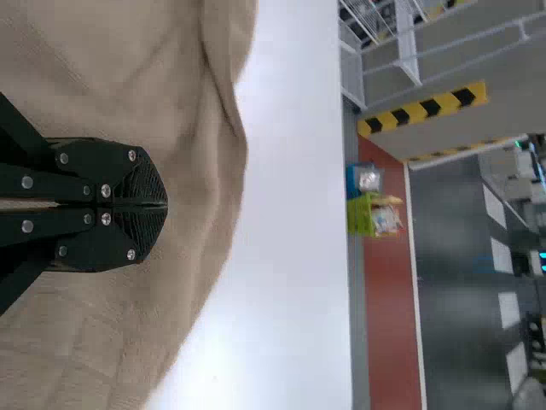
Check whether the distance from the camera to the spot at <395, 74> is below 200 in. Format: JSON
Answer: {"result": true}
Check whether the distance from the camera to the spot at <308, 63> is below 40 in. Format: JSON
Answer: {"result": true}
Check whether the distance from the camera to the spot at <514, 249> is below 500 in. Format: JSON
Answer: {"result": true}
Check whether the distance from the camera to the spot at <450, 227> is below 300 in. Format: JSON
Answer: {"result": true}
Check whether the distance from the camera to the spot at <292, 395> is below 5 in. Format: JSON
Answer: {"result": false}
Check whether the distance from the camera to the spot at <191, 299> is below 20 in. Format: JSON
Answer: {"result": true}
